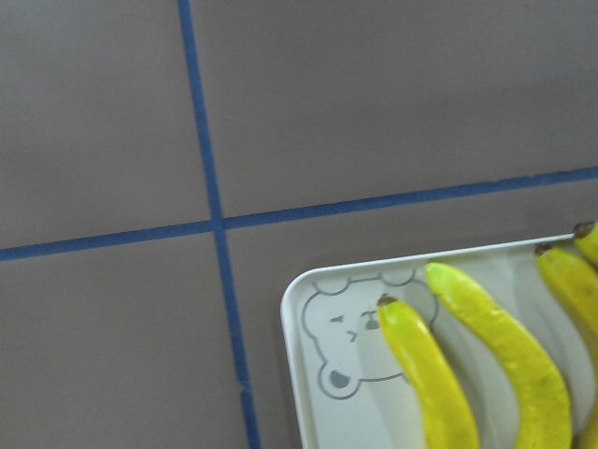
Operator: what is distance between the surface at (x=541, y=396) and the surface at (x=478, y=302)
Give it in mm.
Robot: 87 millimeters
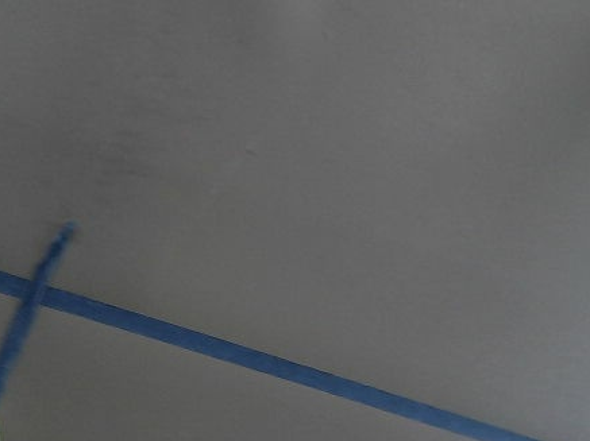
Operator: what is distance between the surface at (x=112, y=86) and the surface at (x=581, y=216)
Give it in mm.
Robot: 296 millimeters
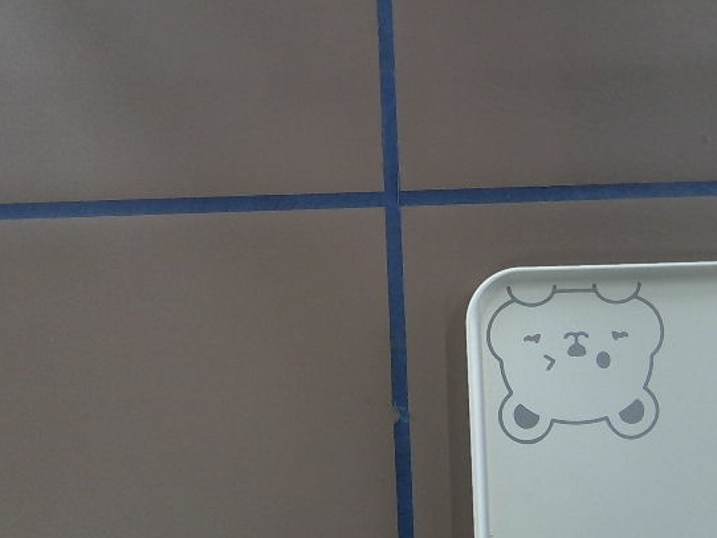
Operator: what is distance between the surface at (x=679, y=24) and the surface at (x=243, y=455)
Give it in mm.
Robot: 395 millimeters
